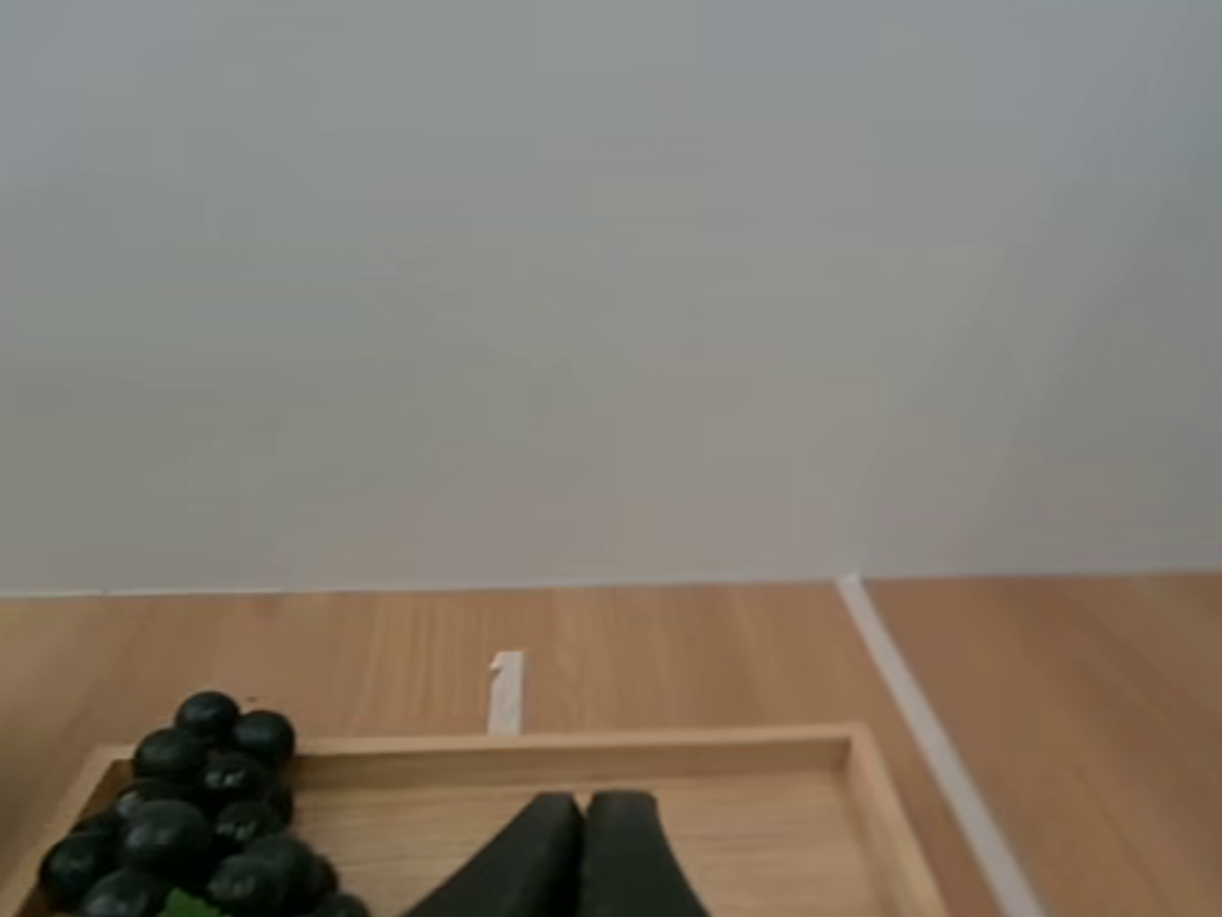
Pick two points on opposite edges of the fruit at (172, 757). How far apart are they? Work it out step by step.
Actual size ≈ 2.1 cm
Edges: (137, 746), (203, 768)
Size in pixels = √((203 - 137)² + (768 - 746)²) = 70 px
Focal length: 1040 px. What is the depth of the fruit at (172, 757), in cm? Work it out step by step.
Distance from the camera = focal length · actual size / size in pixels = 1040 · 2.1 / 70 = 31.2 cm
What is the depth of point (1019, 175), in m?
0.448
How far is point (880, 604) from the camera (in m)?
0.503
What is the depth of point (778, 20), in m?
0.405
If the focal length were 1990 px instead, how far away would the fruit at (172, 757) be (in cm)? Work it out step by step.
Distance from the camera = focal length · actual size / size in pixels = 1990 · 2.1 / 70 = 59.7 cm
